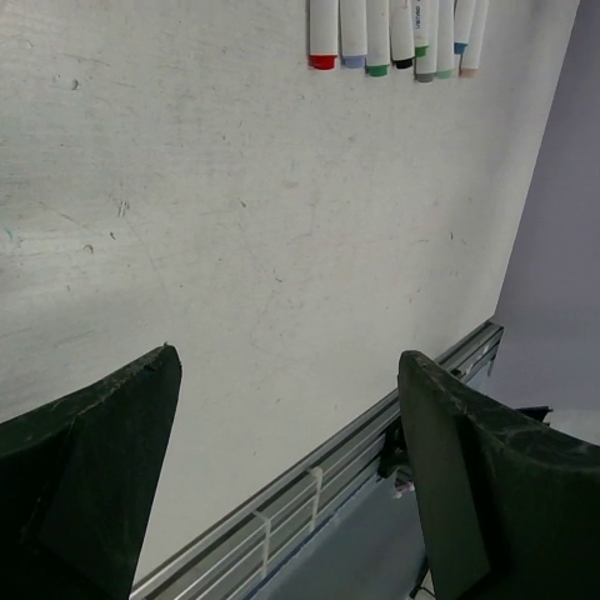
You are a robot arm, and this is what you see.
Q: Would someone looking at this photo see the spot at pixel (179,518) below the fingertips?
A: Yes.
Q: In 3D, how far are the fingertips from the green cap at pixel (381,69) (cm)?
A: Approx. 20.6 centimeters.
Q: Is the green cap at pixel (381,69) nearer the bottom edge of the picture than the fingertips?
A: No.
